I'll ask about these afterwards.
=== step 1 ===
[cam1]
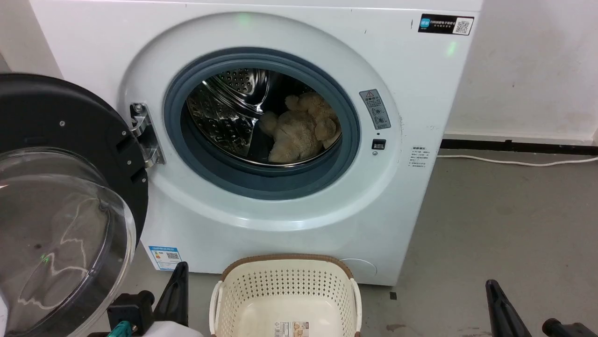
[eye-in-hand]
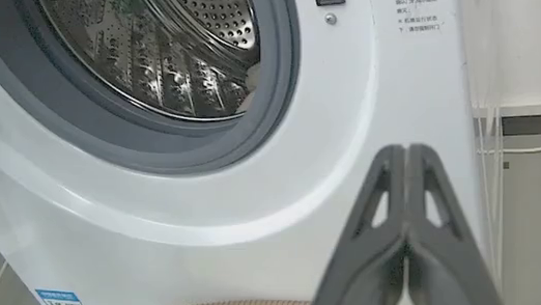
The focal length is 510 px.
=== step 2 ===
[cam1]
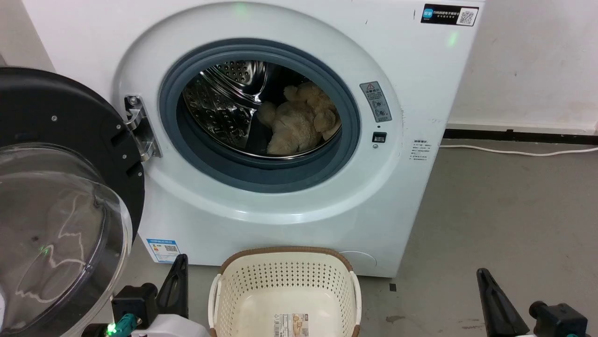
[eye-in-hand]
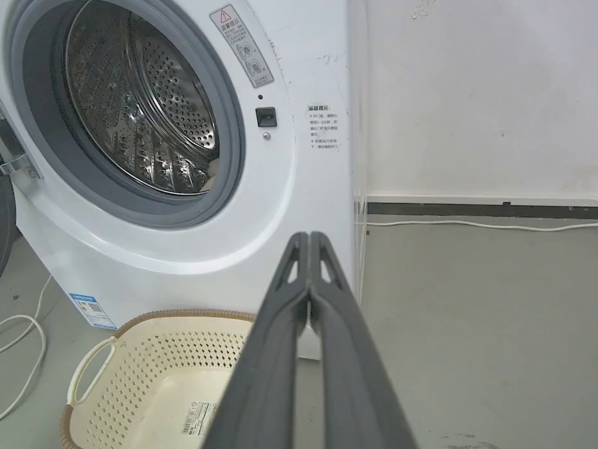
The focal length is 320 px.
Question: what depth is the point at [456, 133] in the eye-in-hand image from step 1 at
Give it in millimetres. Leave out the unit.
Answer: 377

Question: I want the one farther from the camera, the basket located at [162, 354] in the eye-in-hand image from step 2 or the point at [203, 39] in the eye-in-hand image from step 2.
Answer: basket located at [162, 354] in the eye-in-hand image from step 2

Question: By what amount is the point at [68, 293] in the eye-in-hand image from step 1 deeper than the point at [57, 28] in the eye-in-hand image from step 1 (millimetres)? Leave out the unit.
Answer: 117

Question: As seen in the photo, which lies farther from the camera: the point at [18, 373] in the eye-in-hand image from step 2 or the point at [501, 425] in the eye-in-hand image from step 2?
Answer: point at [18, 373] in the eye-in-hand image from step 2

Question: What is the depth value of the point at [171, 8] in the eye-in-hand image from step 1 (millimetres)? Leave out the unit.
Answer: 814

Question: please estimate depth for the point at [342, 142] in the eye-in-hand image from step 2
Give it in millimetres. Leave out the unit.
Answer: 332

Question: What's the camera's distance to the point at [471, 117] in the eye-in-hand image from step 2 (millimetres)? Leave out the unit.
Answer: 772

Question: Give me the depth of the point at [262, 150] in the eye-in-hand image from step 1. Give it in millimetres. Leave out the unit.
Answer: 494

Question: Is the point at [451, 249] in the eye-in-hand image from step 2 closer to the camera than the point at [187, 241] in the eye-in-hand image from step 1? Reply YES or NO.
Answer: NO

